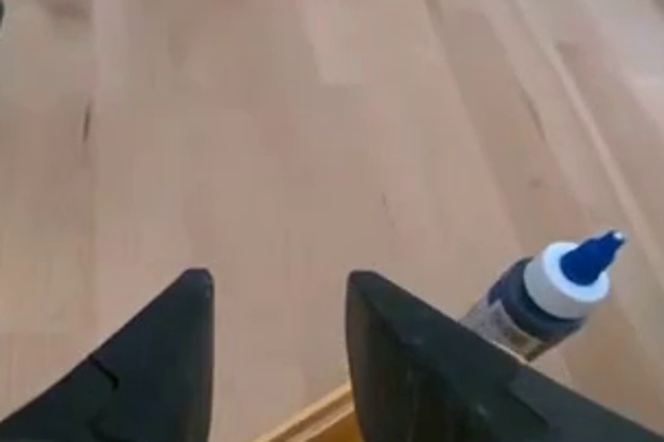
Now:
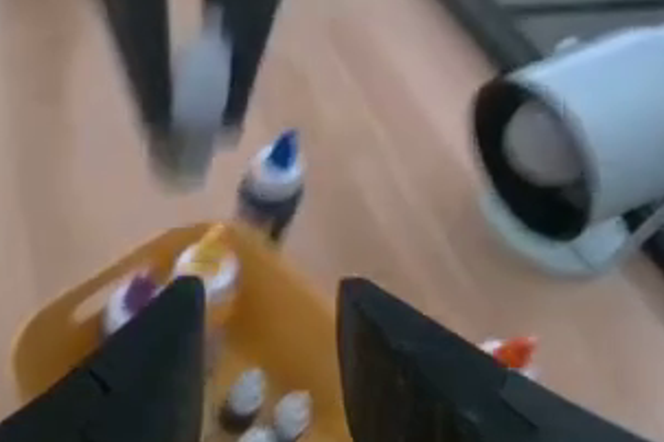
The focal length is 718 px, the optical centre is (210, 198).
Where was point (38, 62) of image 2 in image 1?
[216, 38]
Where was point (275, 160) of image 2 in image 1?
[568, 263]
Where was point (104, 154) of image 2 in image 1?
[291, 175]
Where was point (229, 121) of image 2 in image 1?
moved
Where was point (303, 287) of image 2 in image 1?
out of view
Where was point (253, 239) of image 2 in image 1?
hidden
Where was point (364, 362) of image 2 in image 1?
on the gripper
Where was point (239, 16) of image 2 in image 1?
moved
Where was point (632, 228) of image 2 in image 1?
out of view
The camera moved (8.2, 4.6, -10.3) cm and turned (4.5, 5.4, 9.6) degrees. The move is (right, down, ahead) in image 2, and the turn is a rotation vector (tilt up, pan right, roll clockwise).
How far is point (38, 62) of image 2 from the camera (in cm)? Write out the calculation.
In image 1: (216, 38)
Lens distortion: small
Corrected for the turn = (216, 38) rotated by (-4.5, -5.4, -9.6) degrees = (127, 102)
Disparity in x = 127 - 38 = 89 px
Pixels from centre = 127 - 210 = -83 px
Depth = (focal length · move right - pixels from centre · move ahead) / disparity = (718 · 8.2 - (-83) · (-10.3)) / 89 = (5887.6 - 854.9) / 89 = 5032.7 / 89 = 56.5 cm
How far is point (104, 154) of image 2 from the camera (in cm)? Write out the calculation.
In image 1: (291, 175)
Lens distortion: small
Corrected for the turn = (291, 175) rotated by (-4.5, -5.4, -9.6) degrees = (223, 224)
Disparity in x = 223 - 104 = 119 px
Pixels from centre = 223 - 210 = 13 px
Depth = (focal length · move right - pixels from centre · move ahead) / disparity = (718 · 8.2 - 13 · (-10.3)) / 119 = (5887.6 - (-133.9)) / 119 = 6021.5 / 119 = 50.6 cm
